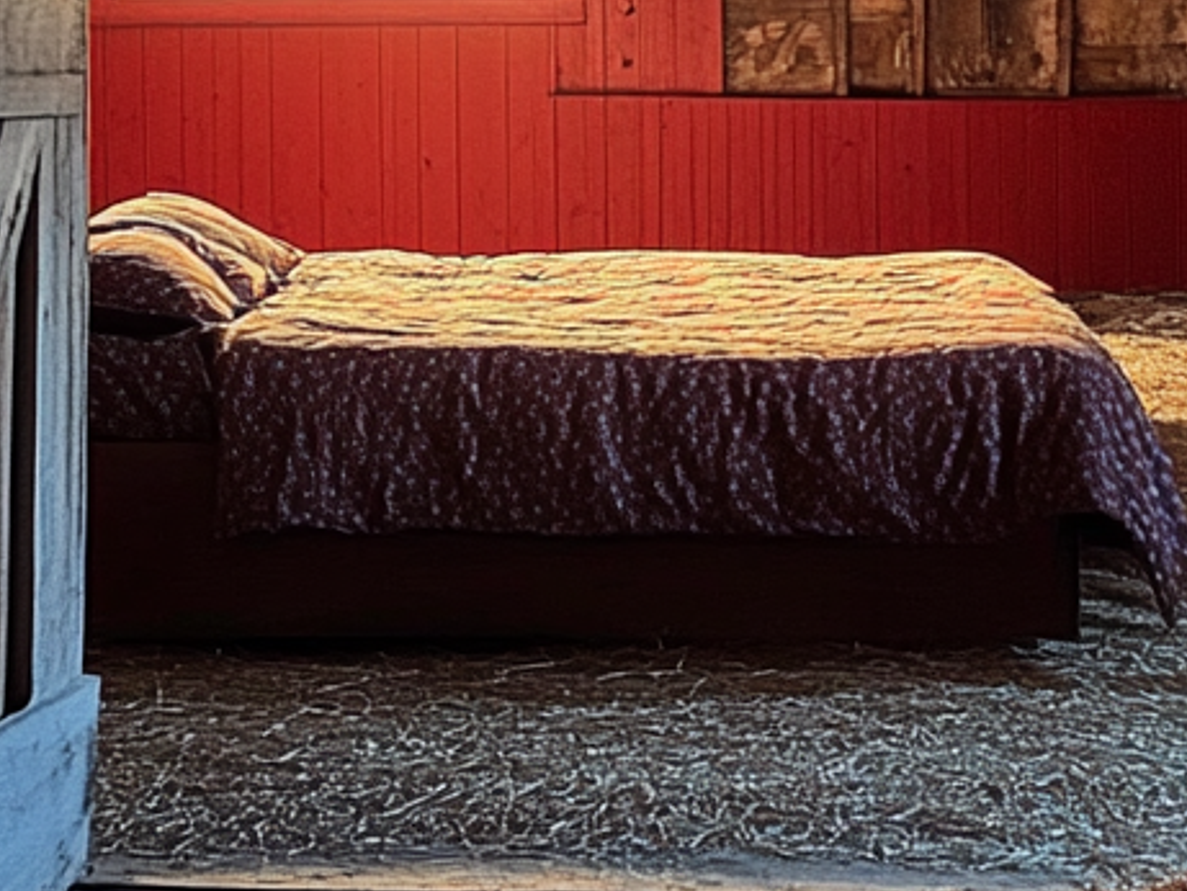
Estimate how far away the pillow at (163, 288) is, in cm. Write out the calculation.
Endpoints: (89, 298), (235, 298)
True span ≈ 28.6 cm
Span in pixels = 235 - 89 = 146 px
Focal length ≈ 2560 px
Distance = focal length * true span / span in pixels = 2560 * 28.6 / 146 = 501.5 cm
